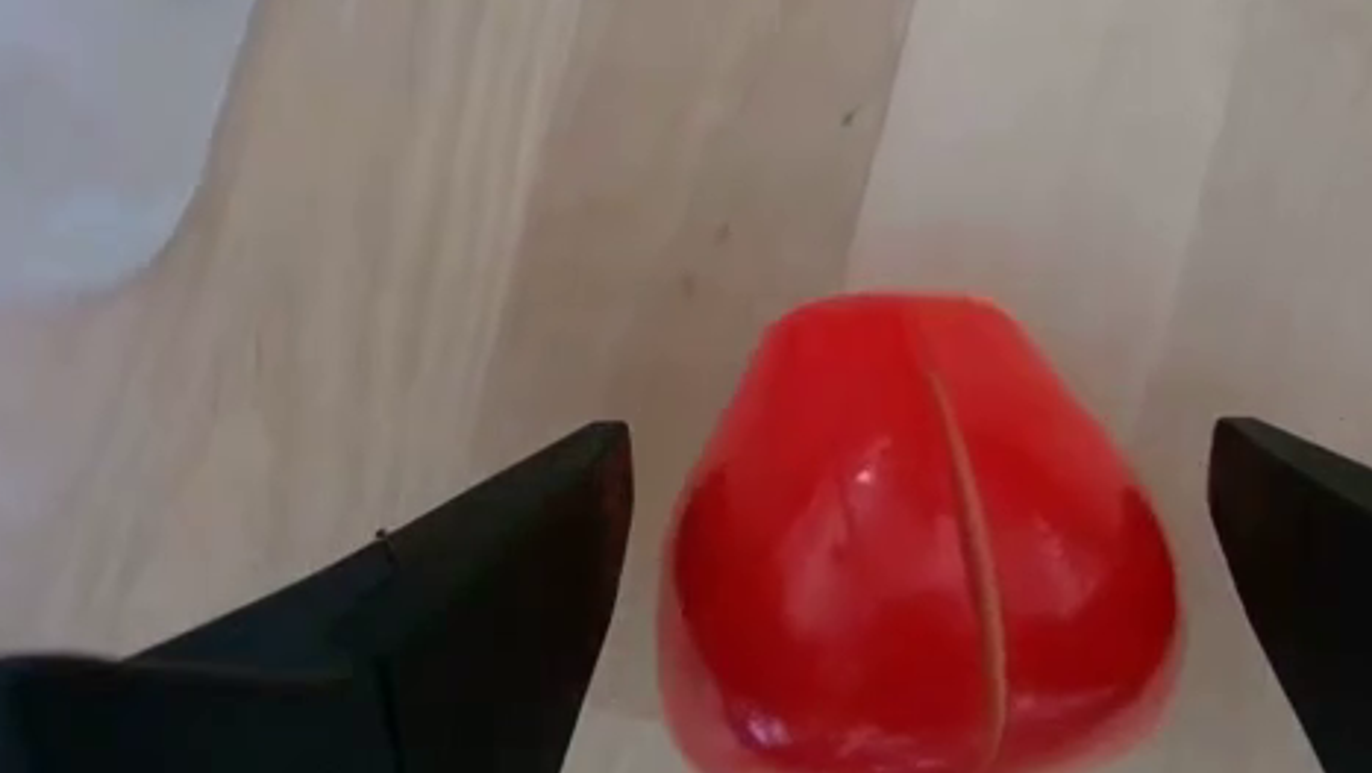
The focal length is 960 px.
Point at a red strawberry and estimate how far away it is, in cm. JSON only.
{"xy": [918, 554], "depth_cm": 8.2}
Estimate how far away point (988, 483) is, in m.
0.086
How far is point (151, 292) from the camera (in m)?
0.140
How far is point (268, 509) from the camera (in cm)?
13.9
